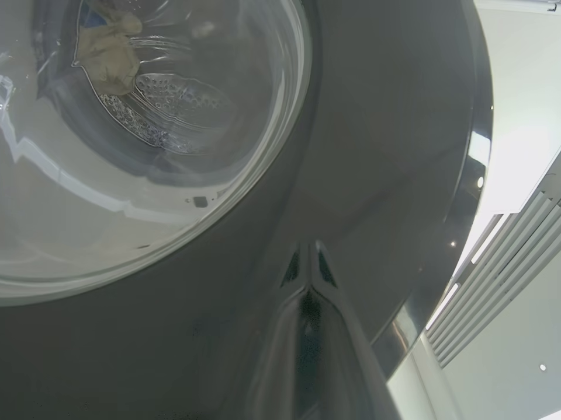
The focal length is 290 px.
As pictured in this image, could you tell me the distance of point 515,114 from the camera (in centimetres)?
71.0

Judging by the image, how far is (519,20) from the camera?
56.9 cm

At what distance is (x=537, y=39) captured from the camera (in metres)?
0.592

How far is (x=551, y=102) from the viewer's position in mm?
685
